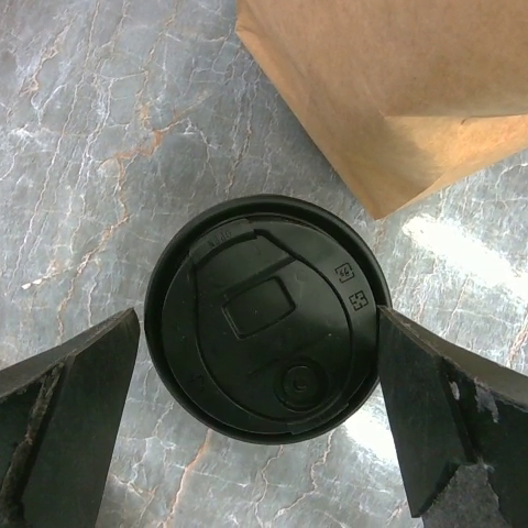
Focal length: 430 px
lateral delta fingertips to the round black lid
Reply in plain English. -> Estimate: 0.4cm right.
